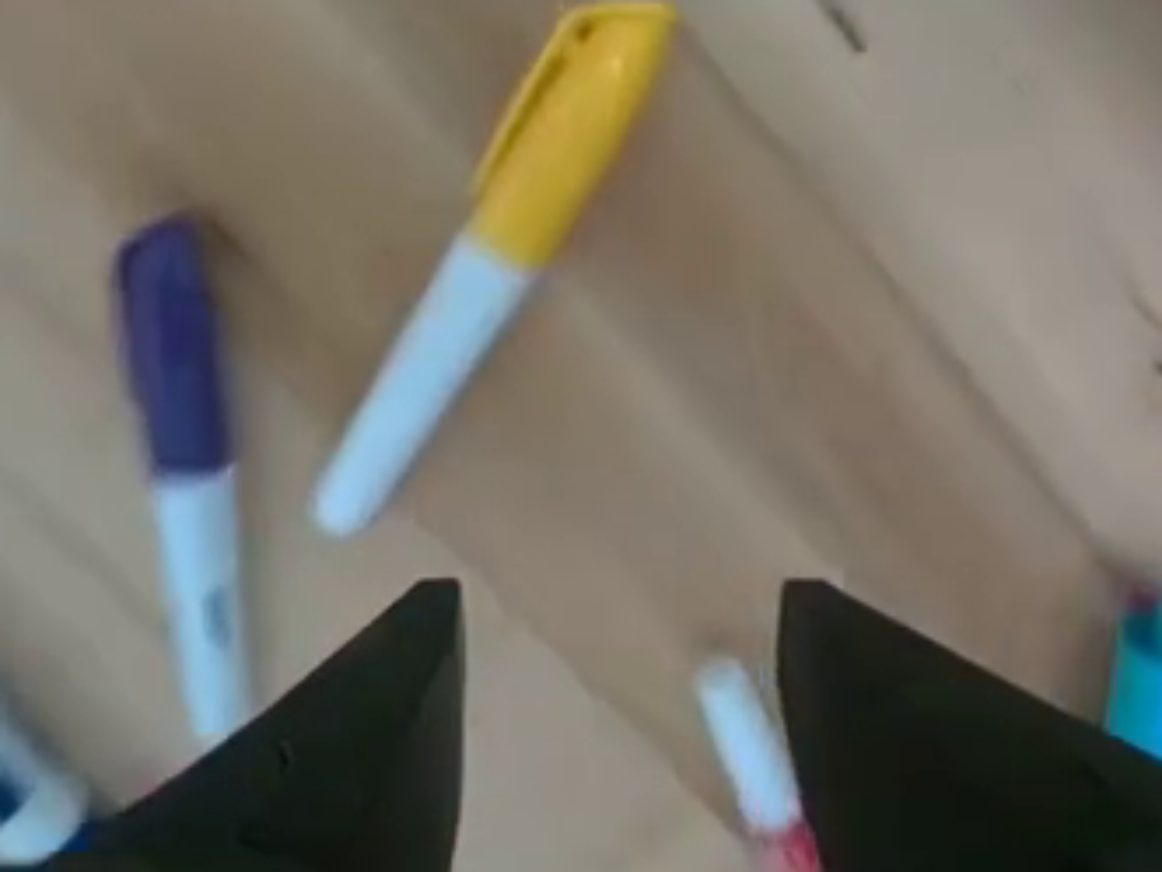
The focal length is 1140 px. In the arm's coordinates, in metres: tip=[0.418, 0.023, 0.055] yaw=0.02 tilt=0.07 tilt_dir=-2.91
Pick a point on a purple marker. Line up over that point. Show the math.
Purple marker: pixel (183, 432)
Where the gripper would land: (610, 385)
Error right in the picture ≈ -0.062 m
Error up in the picture ≈ -0.004 m
Picture right, in the arm's axes = (cos(yaw), sin(yaw)) = (cos(0.02), sin(0.02)) = (1.000, 0.020)
Picture up, in the arm's axes = (-sin(yaw), cos(yaw)) = (-0.020, 1.000)
Move = error right * picture right + error up * picture up = -0.062 * (1.000, 0.020) + (-0.004) * (-0.020, 1.000) = (-0.062, -0.005) m
Goal = tip + move = (0.418, 0.023) + (-0.062, -0.005) = (0.356, 0.018) m
Length of the move = sqrt((-0.062)^2 + (-0.005)^2) = 0.062 m
Lined up before the move (within 0.02 m)? 0.062 >= 0.02, so no
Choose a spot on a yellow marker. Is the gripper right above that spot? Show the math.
Yellow marker: pixel (498, 253)
Where the gripper would land: (610, 385)
Error right in the picture ≈ -0.016 m
Error up in the picture ≈ 0.022 m
Picture right, in the arm's axes = (cos(yaw), sin(yaw)) = (cos(0.02), sin(0.02)) = (1.000, 0.020)
Picture up, in the arm's axes = (-sin(yaw), cos(yaw)) = (-0.020, 1.000)
Move = error right * picture right + error up * picture up = -0.016 * (1.000, 0.020) + 0.022 * (-0.020, 1.000) = (-0.016, 0.022) m
Goal = tip + move = (0.418, 0.023) + (-0.016, 0.022) = (0.402, 0.045) m
Length of the move = sqrt((-0.016)^2 + 0.022^2) = 0.027 m
Lined up (within 0.02 m)? 0.027 >= 0.02, so no
